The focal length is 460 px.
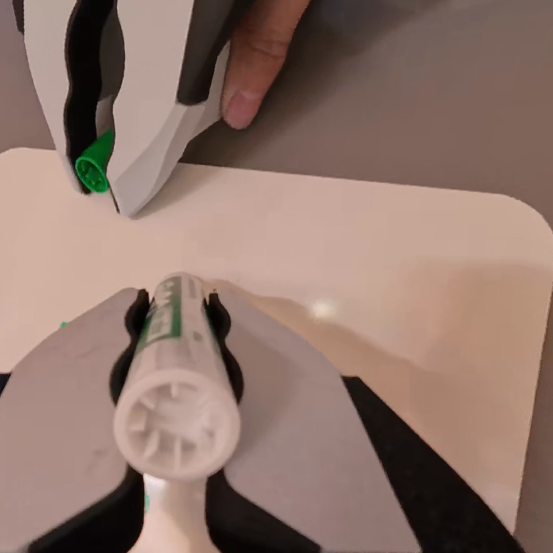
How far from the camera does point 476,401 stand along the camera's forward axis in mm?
165

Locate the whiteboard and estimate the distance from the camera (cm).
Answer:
(400,319), 17.3 cm

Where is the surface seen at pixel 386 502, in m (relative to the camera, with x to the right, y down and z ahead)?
(0.015, 0.034, 0.070)

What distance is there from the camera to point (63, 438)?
70 millimetres

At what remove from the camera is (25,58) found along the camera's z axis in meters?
0.21

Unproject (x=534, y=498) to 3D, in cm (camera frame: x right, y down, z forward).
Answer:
(7.7, 7.1, 15.7)

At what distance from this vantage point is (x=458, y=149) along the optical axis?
0.19 m

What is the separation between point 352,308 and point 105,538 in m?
0.13

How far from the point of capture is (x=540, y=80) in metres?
0.20

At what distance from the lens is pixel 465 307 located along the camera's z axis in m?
0.17

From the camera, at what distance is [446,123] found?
0.636 feet

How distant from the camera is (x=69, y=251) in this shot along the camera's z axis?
185 millimetres
